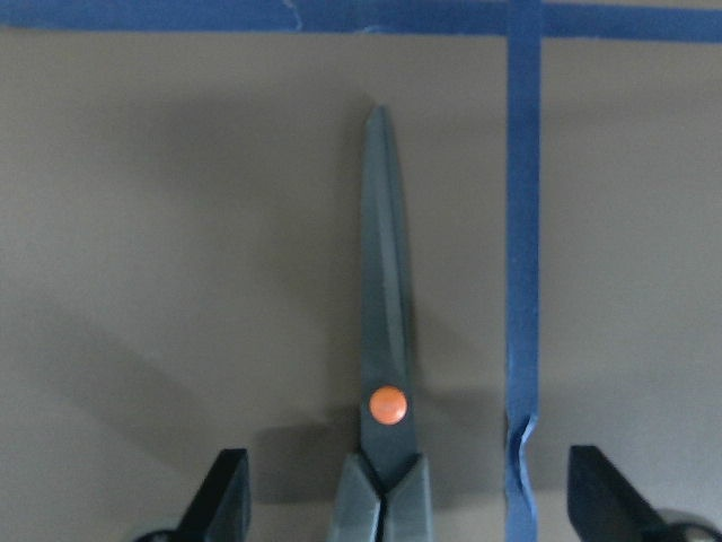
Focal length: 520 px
### distance left right from fingers to the scissors at [385, 488]? Tell me briefly.
That's 0.6 centimeters to the left.

### What's the vertical misalignment between the gripper heading and the scissors at [385, 488], seen in the wrist cam? Tell me briefly.
Jog 0.2 centimeters down.

### What is the depth value of the scissors at [385, 488]? Tell me briefly.
Its depth is about 14.7 centimeters.

